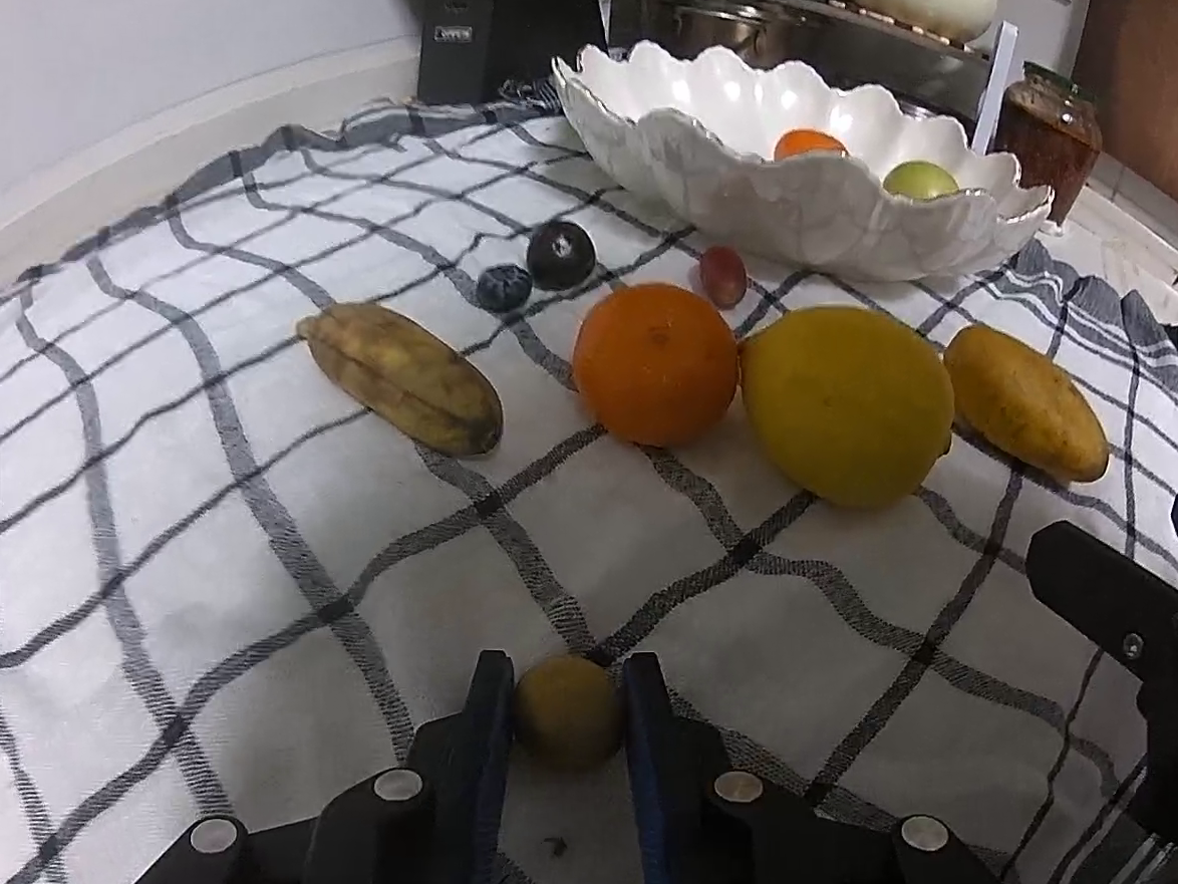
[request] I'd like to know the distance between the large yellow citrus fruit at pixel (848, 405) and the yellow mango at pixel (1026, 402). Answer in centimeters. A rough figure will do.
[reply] 9 cm
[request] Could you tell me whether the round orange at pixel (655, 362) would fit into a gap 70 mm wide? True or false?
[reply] true
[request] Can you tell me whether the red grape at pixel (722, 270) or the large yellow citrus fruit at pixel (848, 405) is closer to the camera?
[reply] the large yellow citrus fruit
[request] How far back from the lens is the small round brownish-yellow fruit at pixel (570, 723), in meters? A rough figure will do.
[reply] 0.11 m
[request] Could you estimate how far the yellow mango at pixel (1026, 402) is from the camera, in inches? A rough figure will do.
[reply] 7 in
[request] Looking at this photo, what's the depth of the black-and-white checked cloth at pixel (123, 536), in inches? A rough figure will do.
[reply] 6 in
